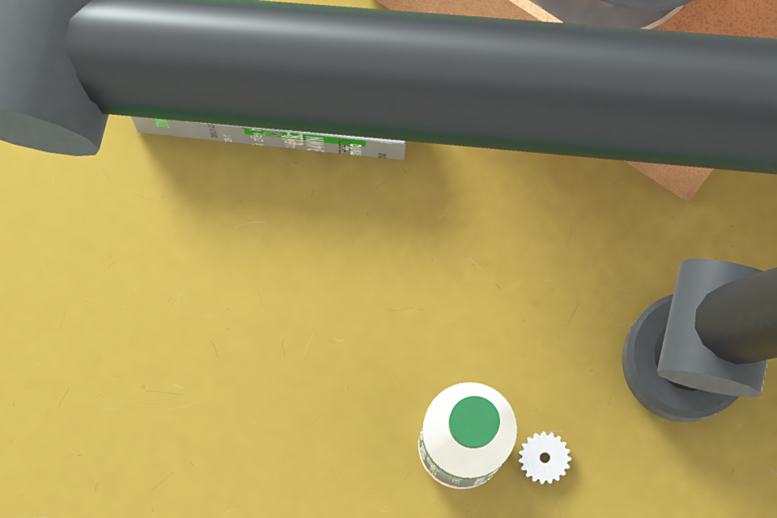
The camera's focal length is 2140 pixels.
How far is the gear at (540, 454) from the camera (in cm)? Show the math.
Physical size ≈ 3.3 cm
Edges: (526, 440), (561, 475)
Apparent size = √((561 − 526)² + (475 − 440)²) = 49 px
Distance from the camera = focal length × physical size / apparent size = 2140 × 3.3 / 49 = 144.1 cm
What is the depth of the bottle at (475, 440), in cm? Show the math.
Physical size ≈ 5.5 cm
Edges: (426, 415), (507, 456)
Apparent size = √((507 − 426)² + (456 − 415)²) = 91 px
Distance from the camera = focal length × physical size / apparent size = 2140 × 5.5 / 91 = 129.3 cm
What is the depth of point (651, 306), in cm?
138.9
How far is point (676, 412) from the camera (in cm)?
137.6
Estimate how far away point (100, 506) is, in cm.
139.3
